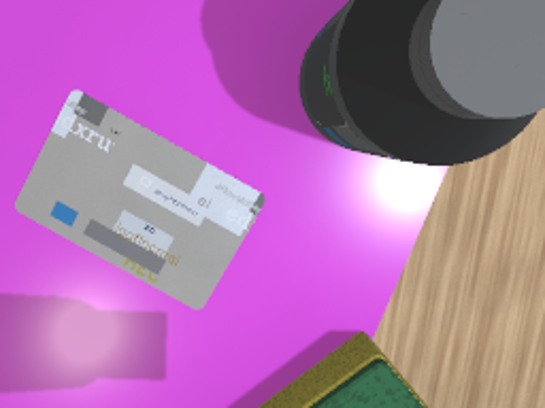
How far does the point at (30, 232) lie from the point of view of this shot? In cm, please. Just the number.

22.1

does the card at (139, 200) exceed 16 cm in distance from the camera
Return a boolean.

true

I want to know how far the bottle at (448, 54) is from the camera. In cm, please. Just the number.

11.8

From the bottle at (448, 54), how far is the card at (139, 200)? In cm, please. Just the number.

13.8

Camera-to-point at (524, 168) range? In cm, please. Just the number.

23.5

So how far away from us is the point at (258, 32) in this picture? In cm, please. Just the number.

21.9

